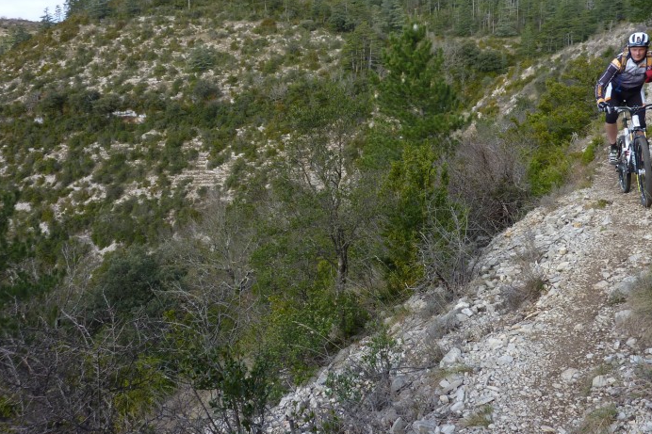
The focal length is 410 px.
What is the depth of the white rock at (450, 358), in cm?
349.4
